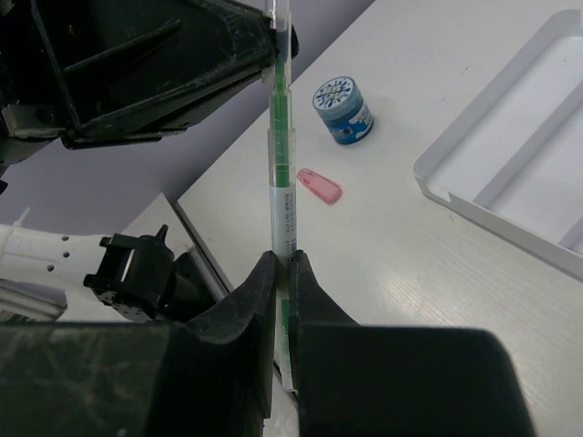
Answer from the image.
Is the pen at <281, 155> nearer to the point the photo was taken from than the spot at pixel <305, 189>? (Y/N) Y.
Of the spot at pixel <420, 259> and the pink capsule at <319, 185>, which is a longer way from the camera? The pink capsule at <319, 185>.
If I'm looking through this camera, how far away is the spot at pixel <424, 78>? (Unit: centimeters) 50.9 cm.
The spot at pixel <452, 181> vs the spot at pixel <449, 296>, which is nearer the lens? The spot at pixel <449, 296>.
